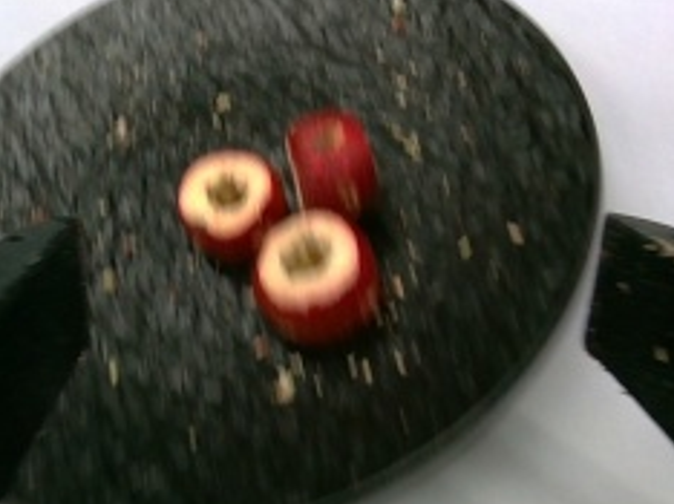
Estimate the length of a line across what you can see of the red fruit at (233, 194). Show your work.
Physical size ≈ 2.9 cm
Endpoints: (195, 244), (261, 160)
Size in the image = sqrt((261 - 195)^2 + (244 - 160)^2) = 107 px
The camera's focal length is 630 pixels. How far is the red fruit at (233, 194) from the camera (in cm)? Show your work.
Depth = focal length * physical size / size in the image = 630 * 2.9 / 107 = 17.1 cm
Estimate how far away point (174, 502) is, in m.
0.134
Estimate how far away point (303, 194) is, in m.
0.167
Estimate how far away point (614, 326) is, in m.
0.086
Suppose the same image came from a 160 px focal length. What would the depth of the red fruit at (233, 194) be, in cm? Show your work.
Depth = focal length * physical size / size in the image = 160 * 2.9 / 107 = 4.3 cm
